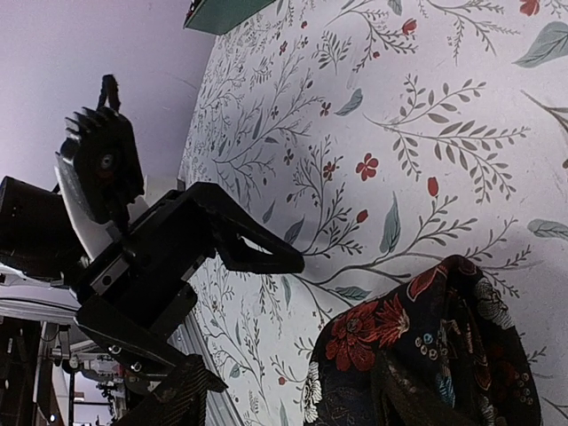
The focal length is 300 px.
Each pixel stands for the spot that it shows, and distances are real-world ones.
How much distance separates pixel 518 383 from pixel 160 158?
760mm

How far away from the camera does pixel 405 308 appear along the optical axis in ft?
0.295

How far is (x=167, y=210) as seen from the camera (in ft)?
0.579

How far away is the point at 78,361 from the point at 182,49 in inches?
39.98

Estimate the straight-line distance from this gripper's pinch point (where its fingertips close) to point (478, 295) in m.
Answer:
0.073

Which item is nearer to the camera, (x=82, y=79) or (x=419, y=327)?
(x=419, y=327)

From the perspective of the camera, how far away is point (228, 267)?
0.688ft

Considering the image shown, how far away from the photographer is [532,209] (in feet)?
0.297

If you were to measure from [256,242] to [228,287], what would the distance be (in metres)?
0.177

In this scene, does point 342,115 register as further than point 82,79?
No

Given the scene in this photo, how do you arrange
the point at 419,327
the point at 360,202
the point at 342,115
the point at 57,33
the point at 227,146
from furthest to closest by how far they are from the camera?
the point at 57,33 > the point at 227,146 > the point at 342,115 > the point at 360,202 > the point at 419,327

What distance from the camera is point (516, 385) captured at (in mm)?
75

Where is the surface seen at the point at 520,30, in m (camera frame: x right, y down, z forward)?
(0.108, -0.083, 0.092)

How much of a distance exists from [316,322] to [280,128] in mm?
172

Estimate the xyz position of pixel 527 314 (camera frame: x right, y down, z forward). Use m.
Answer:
(0.093, 0.040, 0.085)

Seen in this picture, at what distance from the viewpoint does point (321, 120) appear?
0.718ft

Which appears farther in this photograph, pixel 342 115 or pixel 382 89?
pixel 342 115

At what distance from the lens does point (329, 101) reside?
0.213 m

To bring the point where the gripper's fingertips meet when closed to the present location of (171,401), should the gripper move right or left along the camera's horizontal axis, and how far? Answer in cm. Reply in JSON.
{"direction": "left", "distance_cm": 3.0}

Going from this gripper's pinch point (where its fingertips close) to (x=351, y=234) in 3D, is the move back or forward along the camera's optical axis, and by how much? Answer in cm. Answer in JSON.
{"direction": "forward", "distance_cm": 8.5}

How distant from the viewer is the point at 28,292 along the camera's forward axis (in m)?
0.606

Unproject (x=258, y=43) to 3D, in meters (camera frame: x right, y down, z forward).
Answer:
(-0.035, -0.222, 0.358)

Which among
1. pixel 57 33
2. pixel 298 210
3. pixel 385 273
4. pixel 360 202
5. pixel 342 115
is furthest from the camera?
pixel 57 33

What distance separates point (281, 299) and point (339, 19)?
23.3 centimetres

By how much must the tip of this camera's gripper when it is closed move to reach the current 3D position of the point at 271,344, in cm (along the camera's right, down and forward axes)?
(-1.3, 6.0, 14.5)

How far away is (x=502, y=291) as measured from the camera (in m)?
0.097

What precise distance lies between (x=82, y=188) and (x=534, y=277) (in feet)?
0.615
